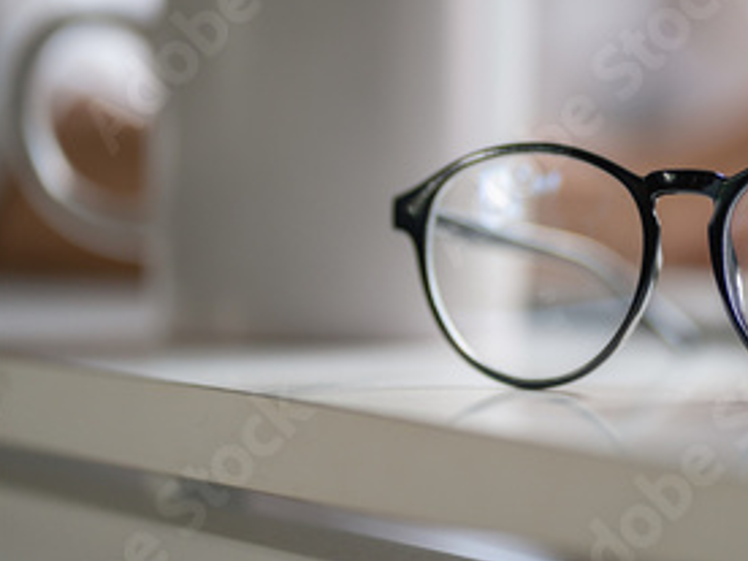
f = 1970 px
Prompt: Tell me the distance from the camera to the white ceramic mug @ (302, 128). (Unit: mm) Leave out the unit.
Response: 418

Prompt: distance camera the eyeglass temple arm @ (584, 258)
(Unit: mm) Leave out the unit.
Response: 436

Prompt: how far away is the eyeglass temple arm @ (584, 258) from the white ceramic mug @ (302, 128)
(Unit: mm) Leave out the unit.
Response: 69

